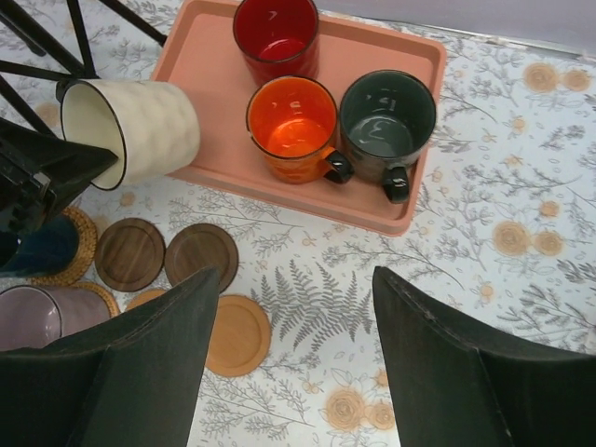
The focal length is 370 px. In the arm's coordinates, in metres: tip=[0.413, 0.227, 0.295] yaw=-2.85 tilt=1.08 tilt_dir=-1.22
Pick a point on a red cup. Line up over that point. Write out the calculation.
Red cup: pixel (276, 33)
Where the gripper would land: (323, 294)
Error right in the image ≈ -0.049 m
Error up in the image ≈ 0.297 m
Image right, in the arm's axes = (cos(yaw), sin(yaw)) = (cos(-2.85), sin(-2.85)) = (-0.958, -0.287)
Image up, in the arm's axes = (-sin(yaw), cos(yaw)) = (0.287, -0.958)
Move = error right · image right + error up · image up = -0.049 · (-0.958, -0.287) + 0.297 · (0.287, -0.958) = (0.132, -0.270) m
Goal = tip + move = (0.413, 0.227) + (0.132, -0.270) = (0.545, -0.043) m
Distance to move = √(0.132² + (-0.270)²) = 0.301 m
Already lined up (within 0.02 m)? 0.301 ≥ 0.02, so no
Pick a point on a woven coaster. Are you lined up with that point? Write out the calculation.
Woven coaster: pixel (79, 265)
Where the gripper would land: (323, 294)
Error right in the image ≈ -0.299 m
Error up in the image ≈ 0.033 m
Image right, in the arm's axes = (cos(yaw), sin(yaw)) = (cos(-2.85), sin(-2.85)) = (-0.958, -0.287)
Image up, in the arm's axes = (-sin(yaw), cos(yaw)) = (0.287, -0.958)
Move = error right · image right + error up · image up = -0.299 · (-0.958, -0.287) + 0.033 · (0.287, -0.958) = (0.296, 0.054) m
Goal = tip + move = (0.413, 0.227) + (0.296, 0.054) = (0.709, 0.281) m
Distance to move = √(0.296² + 0.054²) = 0.301 m
Lined up (within 0.02 m)? 0.301 ≥ 0.02, so no
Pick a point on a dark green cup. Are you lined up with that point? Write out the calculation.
Dark green cup: pixel (387, 109)
Where the gripper would land: (323, 294)
Error right in the image ≈ 0.074 m
Error up in the image ≈ 0.191 m
Image right, in the arm's axes = (cos(yaw), sin(yaw)) = (cos(-2.85), sin(-2.85)) = (-0.958, -0.287)
Image up, in the arm's axes = (-sin(yaw), cos(yaw)) = (0.287, -0.958)
Move = error right · image right + error up · image up = 0.074 · (-0.958, -0.287) + 0.191 · (0.287, -0.958) = (-0.016, -0.204) m
Goal = tip + move = (0.413, 0.227) + (-0.016, -0.204) = (0.397, 0.023) m
Distance to move = √((-0.016)² + (-0.204)²) = 0.205 m
Lined up (within 0.02 m)? 0.205 ≥ 0.02, so no
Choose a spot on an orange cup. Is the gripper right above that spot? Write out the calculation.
Orange cup: pixel (292, 111)
Where the gripper would land: (323, 294)
Error right in the image ≈ -0.028 m
Error up in the image ≈ 0.198 m
Image right, in the arm's axes = (cos(yaw), sin(yaw)) = (cos(-2.85), sin(-2.85)) = (-0.958, -0.287)
Image up, in the arm's axes = (-sin(yaw), cos(yaw)) = (0.287, -0.958)
Move = error right · image right + error up · image up = -0.028 · (-0.958, -0.287) + 0.198 · (0.287, -0.958) = (0.084, -0.182) m
Goal = tip + move = (0.413, 0.227) + (0.084, -0.182) = (0.497, 0.045) m
Distance to move = √(0.084² + (-0.182)²) = 0.200 m
Lined up (within 0.02 m)? 0.200 ≥ 0.02, so no
